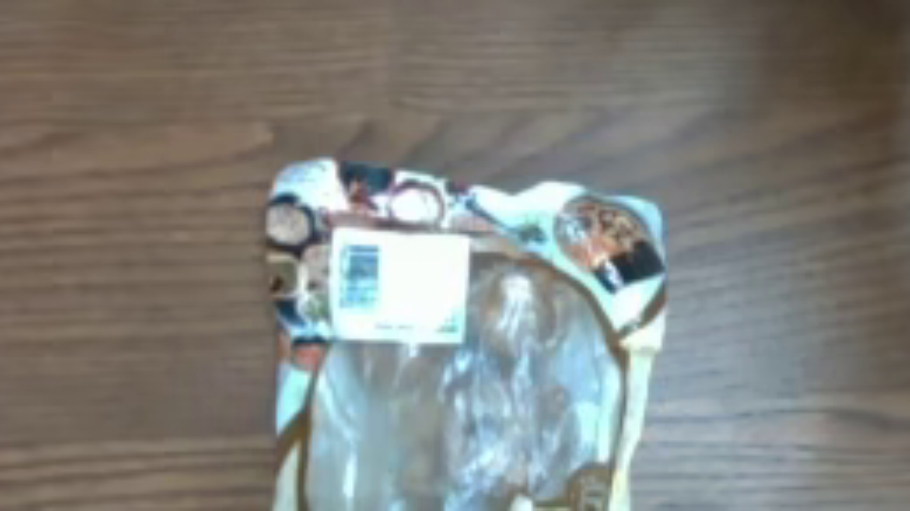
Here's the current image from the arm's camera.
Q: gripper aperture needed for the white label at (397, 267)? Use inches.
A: Looks like 1.9 inches.
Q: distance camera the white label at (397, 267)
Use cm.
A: It's 41.0 centimetres away.
